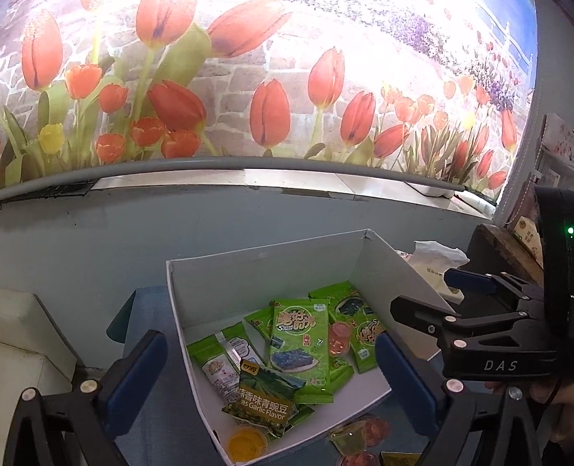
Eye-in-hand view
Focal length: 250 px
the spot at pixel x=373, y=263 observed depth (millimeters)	365
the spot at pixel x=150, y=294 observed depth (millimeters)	342
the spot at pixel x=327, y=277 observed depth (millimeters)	376
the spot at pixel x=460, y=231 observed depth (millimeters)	592
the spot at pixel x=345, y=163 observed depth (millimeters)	412
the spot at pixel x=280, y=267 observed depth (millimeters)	317
